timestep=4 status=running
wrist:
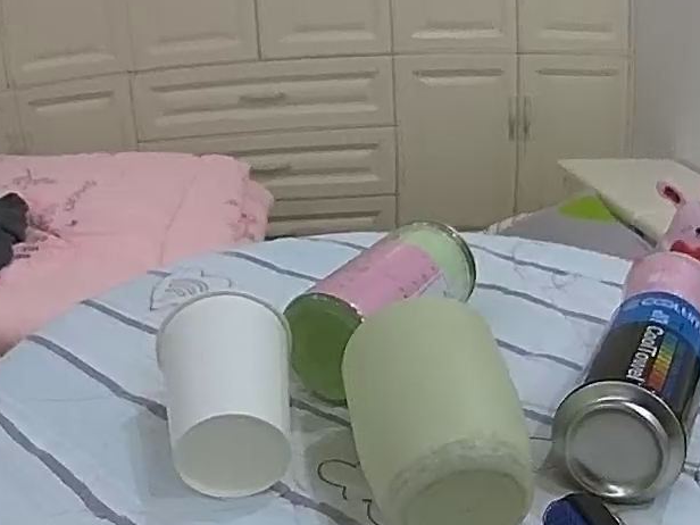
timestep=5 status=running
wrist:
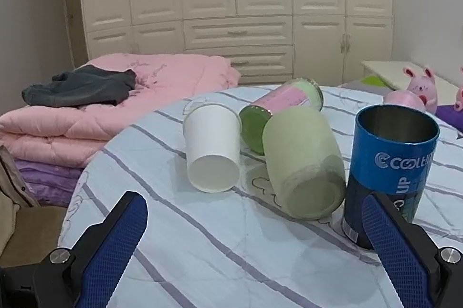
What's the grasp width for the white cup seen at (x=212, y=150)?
about 5.8 cm
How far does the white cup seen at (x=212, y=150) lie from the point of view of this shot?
about 27.7 cm
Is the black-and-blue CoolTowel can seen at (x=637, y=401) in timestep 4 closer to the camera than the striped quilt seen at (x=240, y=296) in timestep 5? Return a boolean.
false
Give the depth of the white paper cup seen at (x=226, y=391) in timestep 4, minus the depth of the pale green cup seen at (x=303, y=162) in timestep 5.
6.4 cm
